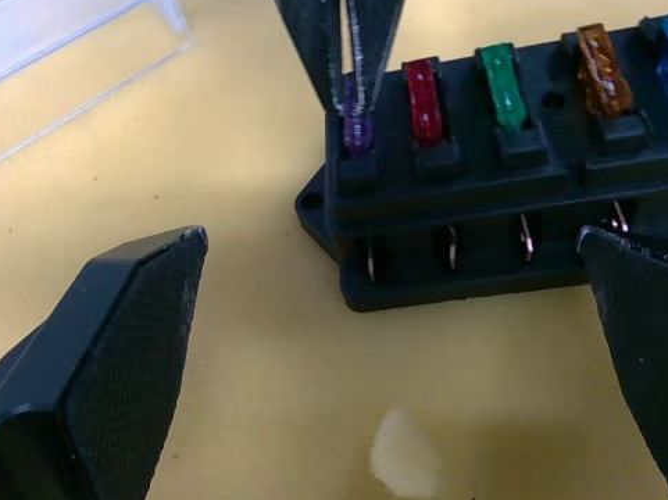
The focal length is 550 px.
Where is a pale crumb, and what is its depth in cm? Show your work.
Position in the image: (404, 460)
Endpoints: (378, 429), (434, 494)
Size in the image = sqrt((434 - 378)**2 + (494 - 429)**2) = 86 px
Real size ~ 1.4 cm
Depth = focal length * real size / size in the image = 550 * 1.4 / 86 = 9.0 cm
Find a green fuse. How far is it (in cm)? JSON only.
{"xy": [497, 60], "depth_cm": 10.6}
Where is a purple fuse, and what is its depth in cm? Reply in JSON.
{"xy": [356, 125], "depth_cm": 10.1}
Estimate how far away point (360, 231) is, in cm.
10.3
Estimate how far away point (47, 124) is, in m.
0.16
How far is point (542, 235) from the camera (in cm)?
10.9
